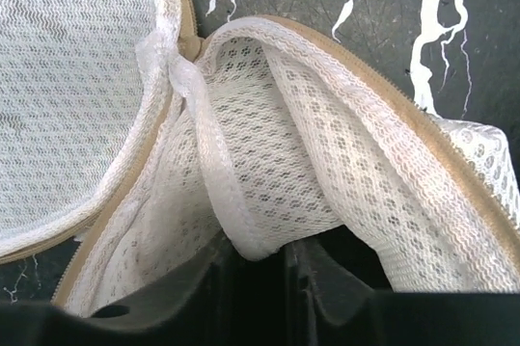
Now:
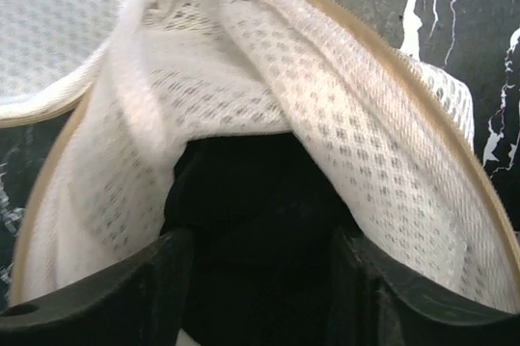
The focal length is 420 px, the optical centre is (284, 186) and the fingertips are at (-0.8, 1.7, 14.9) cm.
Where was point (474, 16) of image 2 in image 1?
[489, 55]
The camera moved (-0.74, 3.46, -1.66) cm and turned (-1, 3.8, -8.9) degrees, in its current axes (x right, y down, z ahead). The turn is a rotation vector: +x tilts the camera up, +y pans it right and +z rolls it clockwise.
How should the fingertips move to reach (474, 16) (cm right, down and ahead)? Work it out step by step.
Same point in image 1: (489, 55)
Lens distortion: small
Corrected for the turn = (489, 55) rotated by (1, -3.8, 8.9) degrees = (474, 82)
Disparity in y = 82 − 16 = 66 px
Pixels from centre = 82 − 186 = -104 px
Depth = (focal length × move down − pixels from centre × move ahead) / disparity = (420 × 3.46 − (-104) × (-1.66)) / 66 = (1453.2 − 172.64) / 66 = 1280.56 / 66 = 19.4 cm
Right of the camera = (x − centre x) × depth / focal length = (474 − 284) × 19.4 / 420 = 8.8 cm
Down from the camera = (y − centre y) × depth / focal length = (16 − 186) × 19.4 / 420 = -7.9 cm
From the fingertips = (right, down, depth) − fingertips = (8.8, -7.9, 19.4) − (-0.8, 1.7, 14.9) = (9.6, -9.6, 4.5) cm
Would the fingertips close on that exact spot? no
